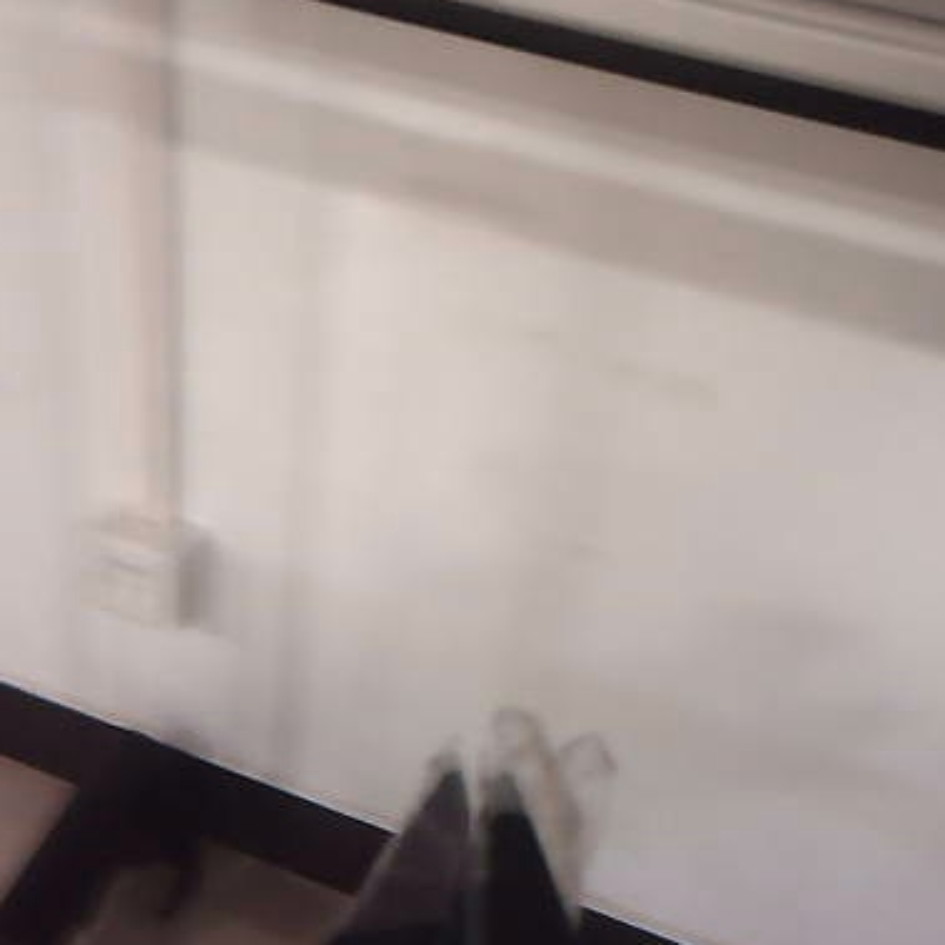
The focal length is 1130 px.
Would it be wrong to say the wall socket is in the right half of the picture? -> yes
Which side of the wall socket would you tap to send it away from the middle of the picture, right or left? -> right
